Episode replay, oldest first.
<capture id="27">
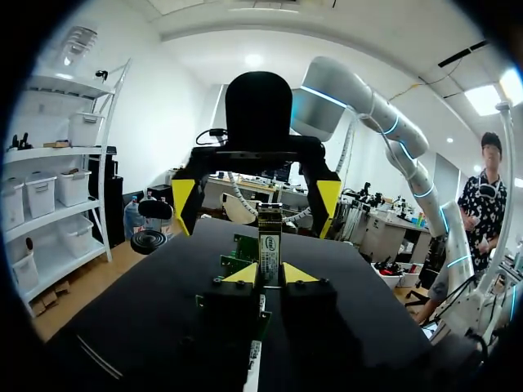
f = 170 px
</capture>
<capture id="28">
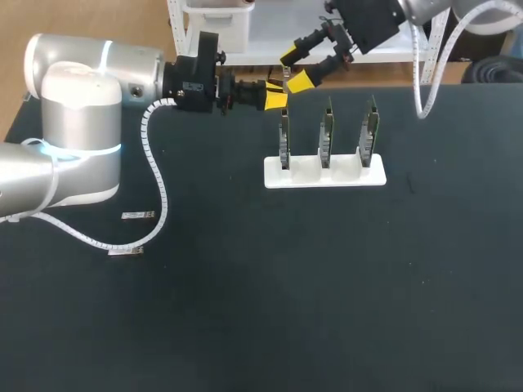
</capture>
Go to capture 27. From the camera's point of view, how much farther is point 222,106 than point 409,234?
approx. 4 ft
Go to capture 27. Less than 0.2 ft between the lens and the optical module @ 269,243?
no
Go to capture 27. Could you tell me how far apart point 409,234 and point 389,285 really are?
approx. 3 ft
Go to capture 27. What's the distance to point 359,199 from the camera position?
approx. 8 ft
